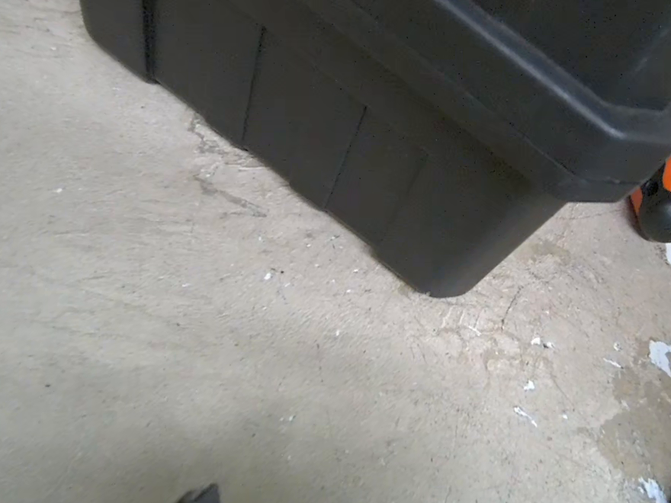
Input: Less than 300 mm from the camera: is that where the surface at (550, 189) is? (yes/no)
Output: Yes
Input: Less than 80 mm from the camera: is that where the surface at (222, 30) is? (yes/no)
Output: No
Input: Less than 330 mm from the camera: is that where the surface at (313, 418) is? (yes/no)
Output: Yes
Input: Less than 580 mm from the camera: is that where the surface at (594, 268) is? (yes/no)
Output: Yes
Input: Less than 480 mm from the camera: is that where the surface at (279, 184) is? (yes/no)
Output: Yes
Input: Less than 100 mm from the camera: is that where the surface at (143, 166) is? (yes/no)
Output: No
